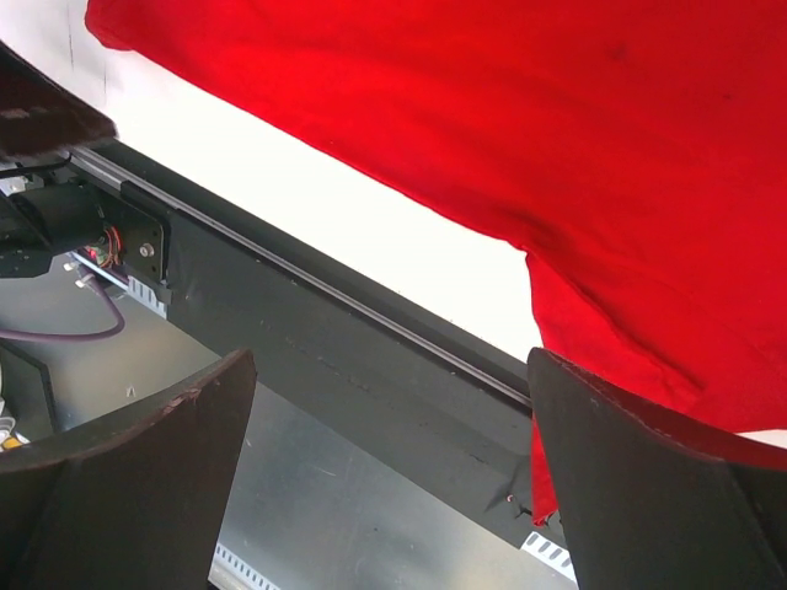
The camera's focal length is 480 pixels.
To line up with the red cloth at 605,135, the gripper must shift right.
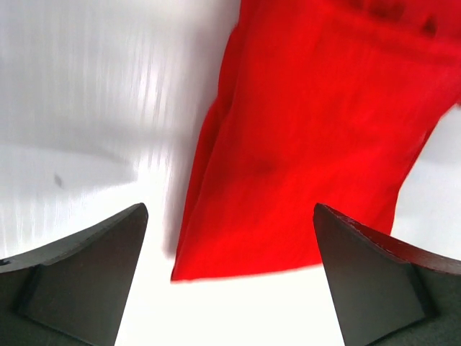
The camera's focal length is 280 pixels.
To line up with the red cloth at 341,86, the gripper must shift right.
